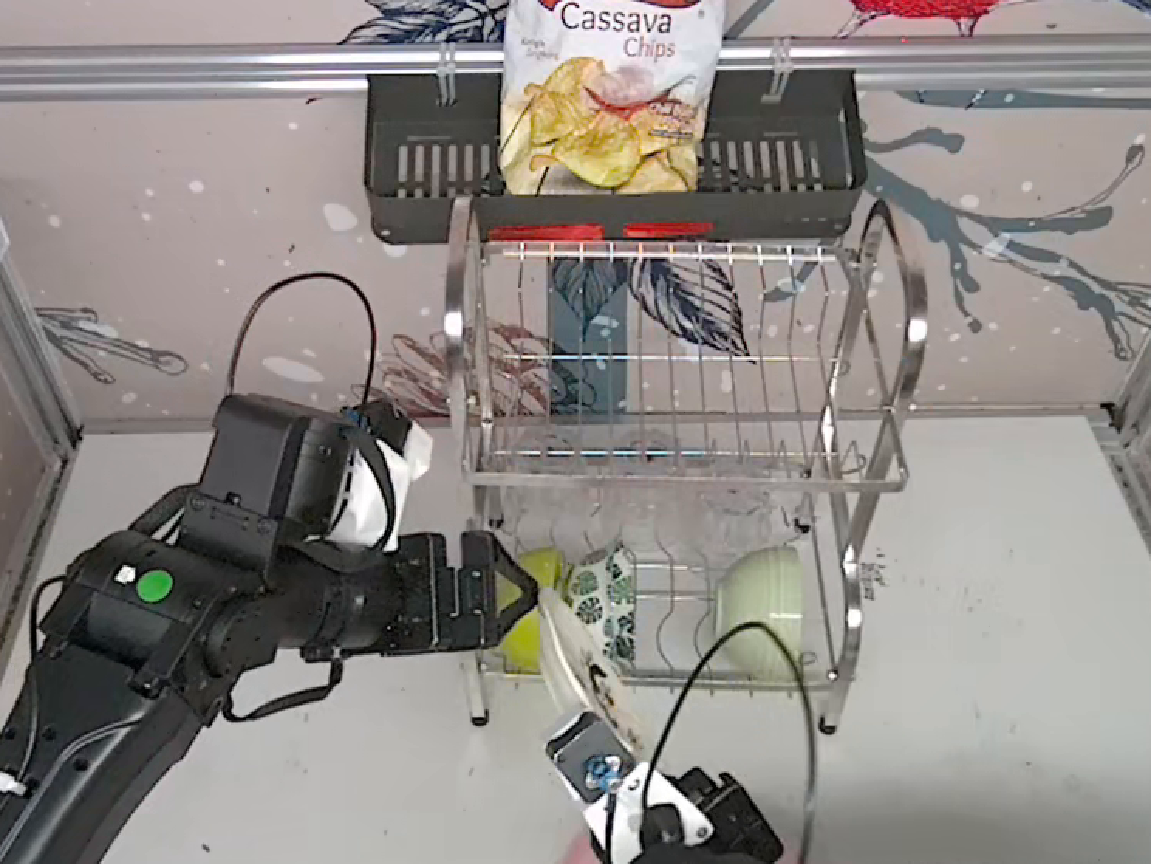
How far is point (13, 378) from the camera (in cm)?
118.5
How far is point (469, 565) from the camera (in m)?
0.624
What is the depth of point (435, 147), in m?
0.967
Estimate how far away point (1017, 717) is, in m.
1.004
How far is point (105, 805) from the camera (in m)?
0.455
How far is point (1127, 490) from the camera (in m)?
1.199
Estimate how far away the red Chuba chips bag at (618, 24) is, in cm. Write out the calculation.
Endpoints: (506, 24), (729, 24)
Real size ≈ 17.2 cm
Size in pixels = 729 - 506 = 223 px
Focal length ≈ 1120 px
Depth = focal length × real size / size in pixels = 1120 × 17.2 / 223 = 86.4 cm
